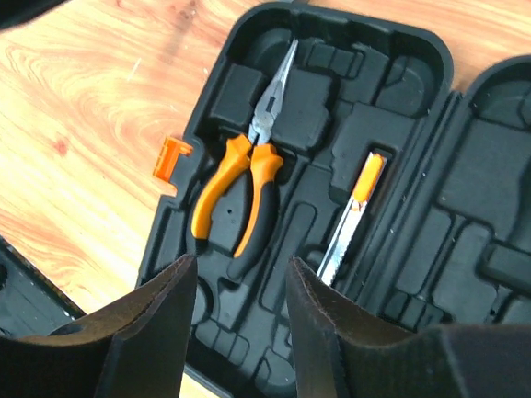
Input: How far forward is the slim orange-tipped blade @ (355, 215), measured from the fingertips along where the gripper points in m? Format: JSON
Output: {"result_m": 0.059}
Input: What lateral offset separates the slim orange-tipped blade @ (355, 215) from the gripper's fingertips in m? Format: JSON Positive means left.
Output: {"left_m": -0.066}
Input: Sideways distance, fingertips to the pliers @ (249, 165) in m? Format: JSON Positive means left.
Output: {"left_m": -0.002}
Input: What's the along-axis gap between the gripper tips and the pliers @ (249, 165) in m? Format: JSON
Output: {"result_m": 0.106}
